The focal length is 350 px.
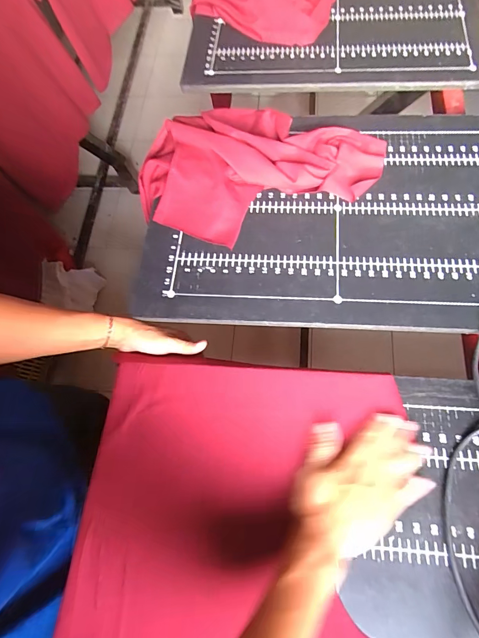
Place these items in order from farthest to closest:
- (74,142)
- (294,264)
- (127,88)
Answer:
(127,88) → (74,142) → (294,264)

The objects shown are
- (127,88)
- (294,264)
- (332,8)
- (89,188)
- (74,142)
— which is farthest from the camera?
(127,88)

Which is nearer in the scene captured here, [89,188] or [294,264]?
[294,264]

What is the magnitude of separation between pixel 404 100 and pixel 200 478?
3.325 feet

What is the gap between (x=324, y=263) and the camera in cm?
52.1

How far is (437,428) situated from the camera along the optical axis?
42.9 centimetres

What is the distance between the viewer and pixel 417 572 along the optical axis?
0.387 meters

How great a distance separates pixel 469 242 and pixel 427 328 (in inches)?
6.09

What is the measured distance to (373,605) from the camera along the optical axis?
387 millimetres

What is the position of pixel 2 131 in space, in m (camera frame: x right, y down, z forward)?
(-0.735, -0.597, 1.176)

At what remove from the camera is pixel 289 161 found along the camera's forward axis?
1.800 feet

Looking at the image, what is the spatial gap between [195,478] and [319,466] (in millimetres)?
157

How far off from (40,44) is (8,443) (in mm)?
1155

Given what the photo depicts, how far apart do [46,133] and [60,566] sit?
120.6cm

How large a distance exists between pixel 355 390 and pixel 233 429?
167mm

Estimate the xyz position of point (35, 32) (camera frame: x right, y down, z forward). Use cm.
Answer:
(-57.5, -82.8, 104.3)

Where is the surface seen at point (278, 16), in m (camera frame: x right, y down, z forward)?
(0.085, -0.639, 0.701)

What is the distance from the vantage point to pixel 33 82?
1101 millimetres

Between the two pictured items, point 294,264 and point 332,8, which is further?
point 332,8

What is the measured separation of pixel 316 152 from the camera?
0.571m

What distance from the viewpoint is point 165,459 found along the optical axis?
48.3 centimetres

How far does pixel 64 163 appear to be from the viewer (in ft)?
4.078

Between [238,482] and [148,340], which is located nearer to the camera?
[238,482]
